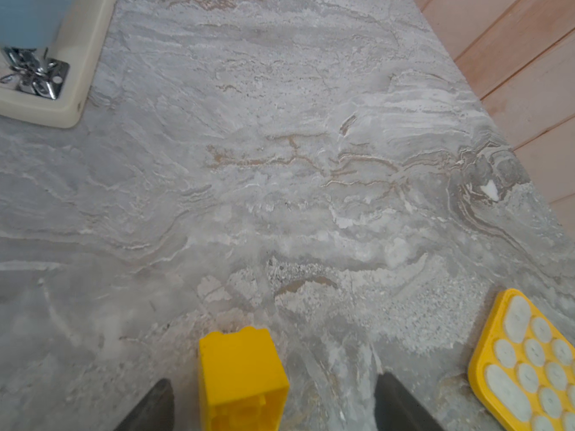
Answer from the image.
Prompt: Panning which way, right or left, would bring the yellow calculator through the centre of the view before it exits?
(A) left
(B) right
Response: (B)

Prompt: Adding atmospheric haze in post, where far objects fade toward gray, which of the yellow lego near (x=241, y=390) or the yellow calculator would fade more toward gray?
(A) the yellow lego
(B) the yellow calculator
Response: (B)

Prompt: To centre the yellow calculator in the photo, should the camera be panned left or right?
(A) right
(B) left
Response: (A)

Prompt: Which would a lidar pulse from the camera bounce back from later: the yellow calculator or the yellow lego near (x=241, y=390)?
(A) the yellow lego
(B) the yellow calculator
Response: (B)

